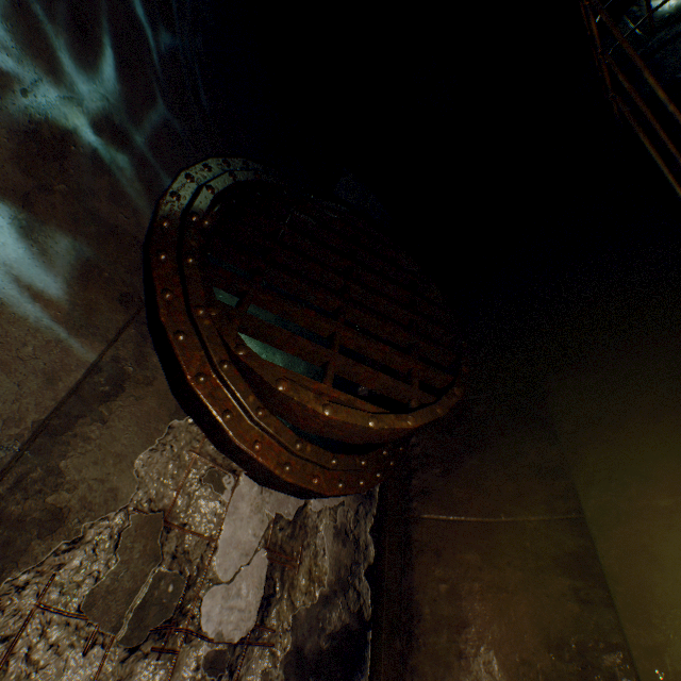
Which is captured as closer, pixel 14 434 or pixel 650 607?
pixel 14 434

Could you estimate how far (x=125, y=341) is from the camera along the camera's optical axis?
1.79m

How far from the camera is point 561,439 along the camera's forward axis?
3109 mm

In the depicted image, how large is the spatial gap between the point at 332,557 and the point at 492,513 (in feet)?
4.73

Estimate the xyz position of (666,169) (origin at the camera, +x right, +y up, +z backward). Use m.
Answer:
(3.14, 1.64, -3.28)

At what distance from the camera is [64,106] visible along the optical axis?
1.58 m

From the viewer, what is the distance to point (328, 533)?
98.9 inches

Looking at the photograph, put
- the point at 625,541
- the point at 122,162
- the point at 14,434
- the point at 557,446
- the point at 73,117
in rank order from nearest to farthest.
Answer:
the point at 14,434, the point at 73,117, the point at 122,162, the point at 625,541, the point at 557,446

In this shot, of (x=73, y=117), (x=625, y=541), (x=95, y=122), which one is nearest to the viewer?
(x=73, y=117)

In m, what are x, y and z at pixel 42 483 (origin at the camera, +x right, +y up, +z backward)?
(-1.19, -0.57, -1.36)

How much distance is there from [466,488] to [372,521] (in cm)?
92

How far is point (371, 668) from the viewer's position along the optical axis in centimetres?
234

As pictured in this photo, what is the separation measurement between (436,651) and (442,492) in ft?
3.71

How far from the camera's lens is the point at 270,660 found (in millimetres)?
1867

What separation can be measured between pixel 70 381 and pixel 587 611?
335 cm

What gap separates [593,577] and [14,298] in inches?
145

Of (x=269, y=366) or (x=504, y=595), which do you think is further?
(x=504, y=595)

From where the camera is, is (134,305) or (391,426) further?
(391,426)

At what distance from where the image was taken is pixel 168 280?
1971mm

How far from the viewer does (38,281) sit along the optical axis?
1.47 meters

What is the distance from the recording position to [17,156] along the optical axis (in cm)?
140

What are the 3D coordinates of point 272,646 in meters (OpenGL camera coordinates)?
(-0.38, -1.71, -1.90)

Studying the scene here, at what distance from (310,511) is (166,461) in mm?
1132
